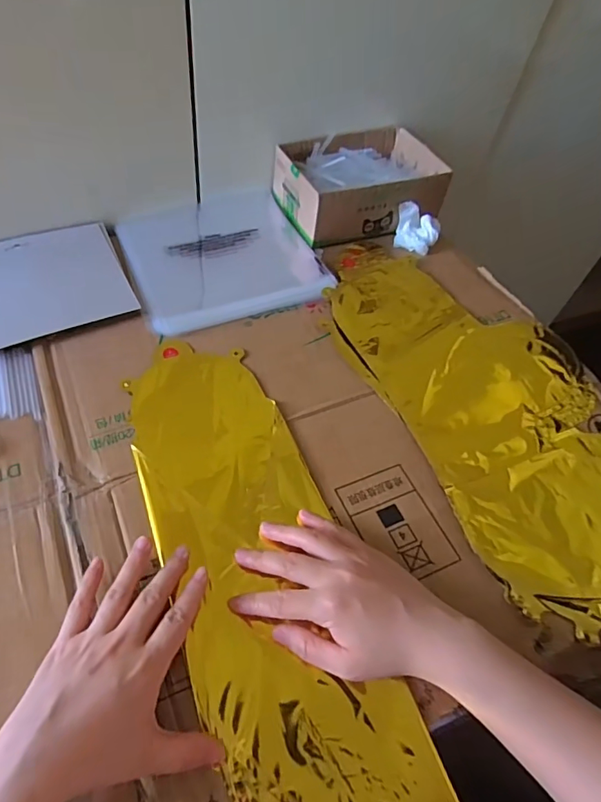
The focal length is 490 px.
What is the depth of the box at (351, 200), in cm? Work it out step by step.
Opposite edges: (274, 199), (450, 168)
Actual span ≈ 23.1 cm
Apparent span = √((450 - 274)² + (199 - 168)²) = 179 px
Distance from the camera = focal length × actual span / apparent span = 490 × 23.1 / 179 = 63.2 cm
